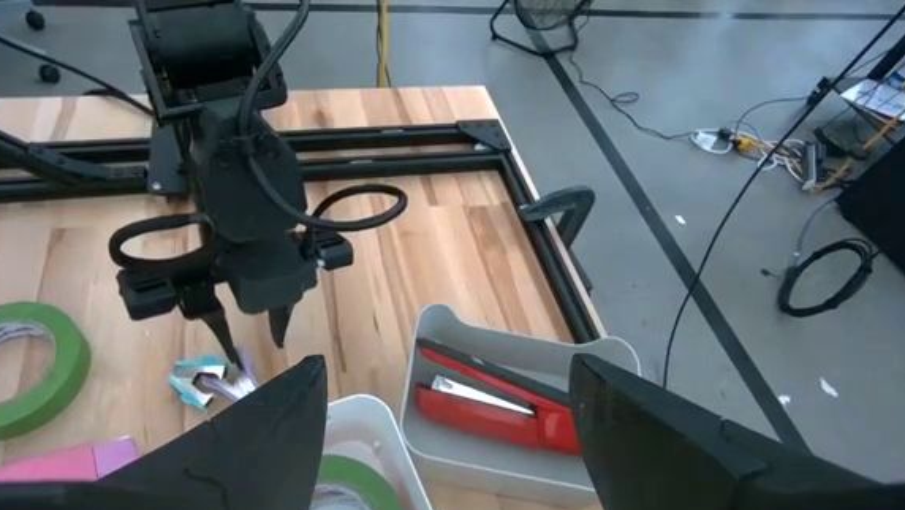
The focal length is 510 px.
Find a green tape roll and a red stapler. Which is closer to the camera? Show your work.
Green tape roll: pixel (3, 420), depth ≈ 40.3 cm
Red stapler: pixel (492, 403), depth ≈ 44.4 cm
Depths: 40.3 < 44.4
Closer: green tape roll
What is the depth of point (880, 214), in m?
1.913
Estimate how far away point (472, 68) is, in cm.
237.1
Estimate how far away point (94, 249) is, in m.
0.534
